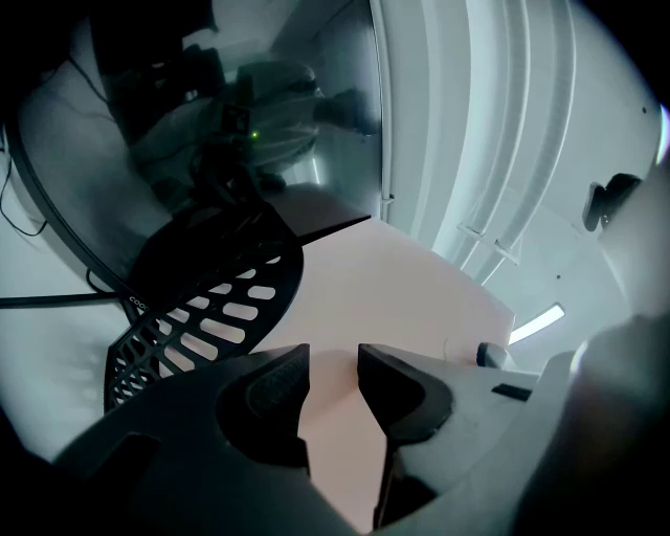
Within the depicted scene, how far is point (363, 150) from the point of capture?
16.4 centimetres

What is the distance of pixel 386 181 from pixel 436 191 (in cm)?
31.8

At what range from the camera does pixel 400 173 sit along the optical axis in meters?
0.754

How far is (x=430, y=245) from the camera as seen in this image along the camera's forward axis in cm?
108.9

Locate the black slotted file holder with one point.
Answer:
[209, 305]

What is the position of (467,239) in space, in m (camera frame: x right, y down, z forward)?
(0.825, -0.172, 0.831)

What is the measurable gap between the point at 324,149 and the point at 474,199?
96.8 cm

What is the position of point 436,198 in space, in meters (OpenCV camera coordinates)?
(0.613, -0.422, 0.846)

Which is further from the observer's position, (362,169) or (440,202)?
(440,202)

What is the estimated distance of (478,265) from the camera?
86.1cm

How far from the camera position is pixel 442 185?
2.523ft

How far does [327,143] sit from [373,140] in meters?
0.066

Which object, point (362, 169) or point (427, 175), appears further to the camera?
point (427, 175)

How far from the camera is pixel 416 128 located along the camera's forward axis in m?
0.535

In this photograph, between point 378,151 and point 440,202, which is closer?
point 378,151

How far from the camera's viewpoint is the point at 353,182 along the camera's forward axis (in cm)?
18.7

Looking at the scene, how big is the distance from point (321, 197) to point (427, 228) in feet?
3.594

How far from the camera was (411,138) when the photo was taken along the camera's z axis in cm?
58.3
